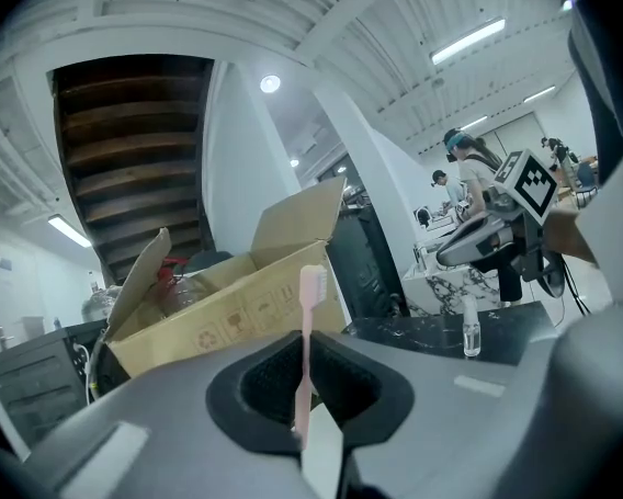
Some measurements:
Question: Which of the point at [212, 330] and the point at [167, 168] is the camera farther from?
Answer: The point at [167, 168].

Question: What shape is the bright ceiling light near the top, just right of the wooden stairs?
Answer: Round

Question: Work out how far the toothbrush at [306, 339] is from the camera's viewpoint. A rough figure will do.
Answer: ~105 millimeters.

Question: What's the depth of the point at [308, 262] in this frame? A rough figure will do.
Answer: ~389 millimeters.

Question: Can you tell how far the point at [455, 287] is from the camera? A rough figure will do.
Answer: ~604 millimeters.

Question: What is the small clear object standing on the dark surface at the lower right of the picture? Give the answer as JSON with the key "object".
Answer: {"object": "small clear bottle"}

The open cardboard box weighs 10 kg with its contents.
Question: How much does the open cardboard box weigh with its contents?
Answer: The open cardboard box weighs 10 kg with its contents.

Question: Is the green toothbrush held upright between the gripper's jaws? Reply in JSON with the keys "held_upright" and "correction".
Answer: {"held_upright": true, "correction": "The toothbrush is pink, not green."}

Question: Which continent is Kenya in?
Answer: Kenya is in Africa.

